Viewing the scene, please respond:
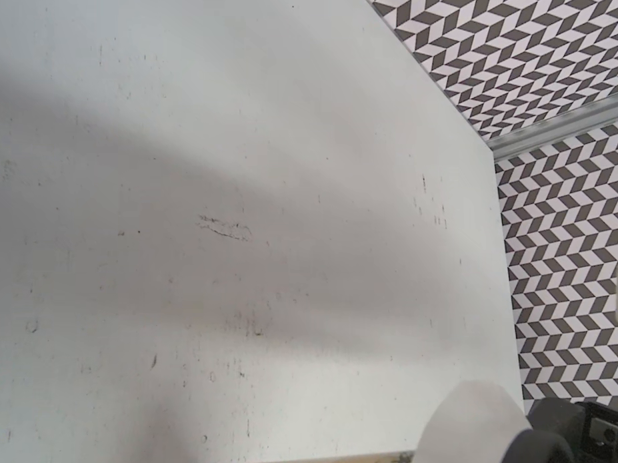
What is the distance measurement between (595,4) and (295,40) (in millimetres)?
415

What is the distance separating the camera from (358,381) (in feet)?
1.172

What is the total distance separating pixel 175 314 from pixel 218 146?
4.06 inches

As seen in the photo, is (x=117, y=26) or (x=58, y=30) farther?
(x=117, y=26)

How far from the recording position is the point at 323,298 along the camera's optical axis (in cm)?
34.1

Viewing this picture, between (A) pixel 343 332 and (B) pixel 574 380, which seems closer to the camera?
(A) pixel 343 332

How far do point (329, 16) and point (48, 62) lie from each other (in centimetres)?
28.6

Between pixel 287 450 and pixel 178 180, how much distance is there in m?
0.170

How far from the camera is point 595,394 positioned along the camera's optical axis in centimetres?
73.1

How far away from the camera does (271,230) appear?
1.015 ft

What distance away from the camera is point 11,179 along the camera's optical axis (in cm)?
19.0

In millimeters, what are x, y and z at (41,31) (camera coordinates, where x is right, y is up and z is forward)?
(-120, 83, 213)

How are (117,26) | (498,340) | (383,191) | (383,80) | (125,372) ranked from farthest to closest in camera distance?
(498,340) → (383,80) → (383,191) → (117,26) → (125,372)

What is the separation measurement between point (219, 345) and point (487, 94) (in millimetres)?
615

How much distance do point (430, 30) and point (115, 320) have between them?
0.520 metres

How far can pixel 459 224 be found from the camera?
0.643m

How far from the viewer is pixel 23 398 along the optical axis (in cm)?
17.6

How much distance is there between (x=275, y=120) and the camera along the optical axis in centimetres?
33.5

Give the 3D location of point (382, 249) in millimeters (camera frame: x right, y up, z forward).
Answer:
(73, -18, 431)

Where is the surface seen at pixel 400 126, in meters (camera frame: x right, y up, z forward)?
(0.109, 0.113, 0.529)

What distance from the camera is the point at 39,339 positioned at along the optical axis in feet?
0.608

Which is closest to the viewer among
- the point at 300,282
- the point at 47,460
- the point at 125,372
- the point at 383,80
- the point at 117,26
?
the point at 47,460

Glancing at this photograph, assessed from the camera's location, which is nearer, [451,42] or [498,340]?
[451,42]
